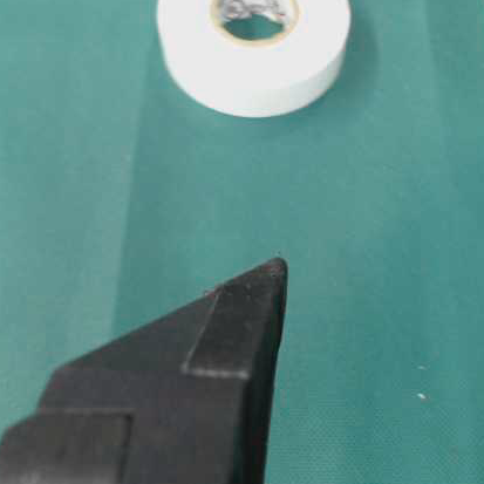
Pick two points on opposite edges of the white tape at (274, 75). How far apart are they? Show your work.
Actual size ~ 7.3 cm
Edge pixels: (161, 37), (347, 37)
Size in pixels = 347 - 161 = 186 px
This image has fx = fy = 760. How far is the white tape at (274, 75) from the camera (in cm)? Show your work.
Distance = focal length * actual size / size in pixels = 760 * 7.3 / 186 = 29.8 cm
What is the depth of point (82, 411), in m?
0.082
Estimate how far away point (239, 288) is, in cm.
12.8
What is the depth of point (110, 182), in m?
0.287
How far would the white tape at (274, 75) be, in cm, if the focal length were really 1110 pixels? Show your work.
Distance = focal length * actual size / size in pixels = 1110 * 7.3 / 186 = 43.6 cm
